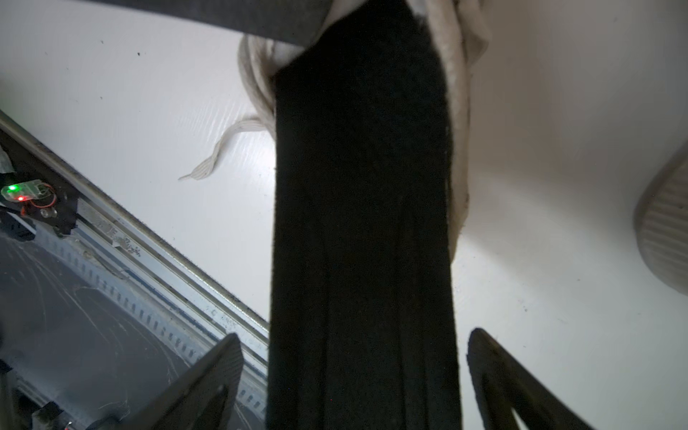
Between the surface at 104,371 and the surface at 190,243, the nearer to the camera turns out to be the surface at 190,243.
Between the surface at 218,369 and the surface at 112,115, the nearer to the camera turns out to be the surface at 218,369.
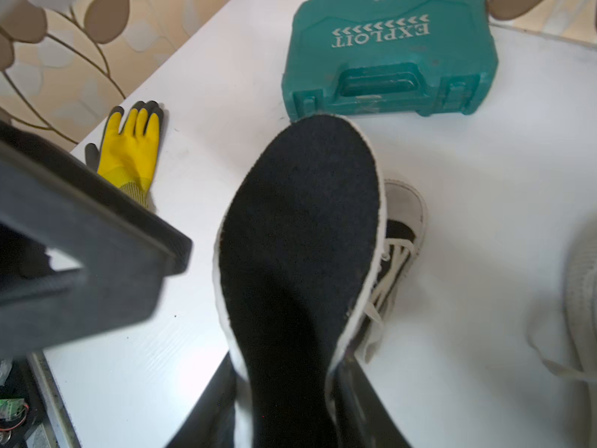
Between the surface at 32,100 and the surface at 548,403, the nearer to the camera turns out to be the surface at 548,403.
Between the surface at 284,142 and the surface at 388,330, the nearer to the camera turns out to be the surface at 284,142.
